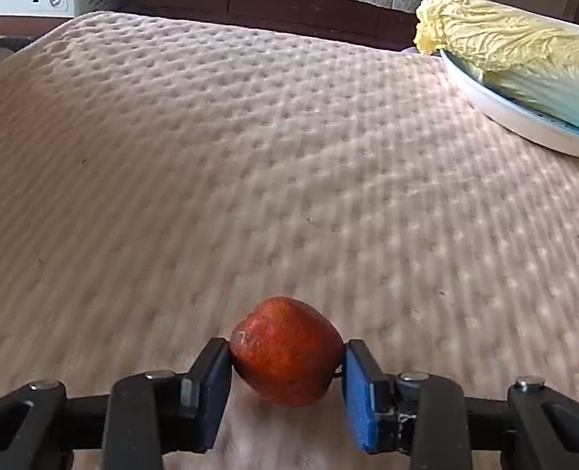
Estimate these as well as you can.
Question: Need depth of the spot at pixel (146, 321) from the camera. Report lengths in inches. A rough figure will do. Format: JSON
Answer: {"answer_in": 7}

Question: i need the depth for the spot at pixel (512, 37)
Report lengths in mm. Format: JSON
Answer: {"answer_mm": 353}

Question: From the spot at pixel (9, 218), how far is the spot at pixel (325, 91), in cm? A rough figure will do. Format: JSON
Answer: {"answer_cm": 23}

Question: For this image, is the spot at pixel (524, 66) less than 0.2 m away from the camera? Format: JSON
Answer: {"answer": false}

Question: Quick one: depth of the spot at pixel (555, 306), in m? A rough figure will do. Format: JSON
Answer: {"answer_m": 0.22}

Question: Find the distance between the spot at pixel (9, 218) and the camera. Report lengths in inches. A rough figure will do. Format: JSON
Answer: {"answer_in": 9}

